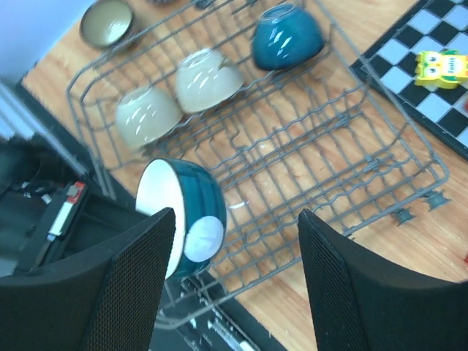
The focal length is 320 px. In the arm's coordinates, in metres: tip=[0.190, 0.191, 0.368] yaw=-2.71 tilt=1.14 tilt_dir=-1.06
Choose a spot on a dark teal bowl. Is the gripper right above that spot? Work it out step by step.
Dark teal bowl: at (178, 186)
Spot straight below the gripper: (286, 246)
Gap right in the image ~ -0.071 m
Gap up in the image ~ 0.038 m
Image right, in the arm's axes = (cos(yaw), sin(yaw)) = (cos(-2.71), sin(-2.71)) = (-0.908, -0.418)
Image up, in the arm's axes = (-sin(yaw), cos(yaw)) = (0.418, -0.908)
Move = gap right * image right + gap up * image up = -0.071 * (-0.908, -0.418) + 0.038 * (0.418, -0.908) = (0.080, -0.005) m
Target = tip + move = (0.190, 0.191) + (0.080, -0.005) = (0.270, 0.186) m
Distance to move = sqrt(0.080**2 + (-0.005)**2) = 0.080 m
Lined up (within 0.02 m)? 0.080 >= 0.02, so no
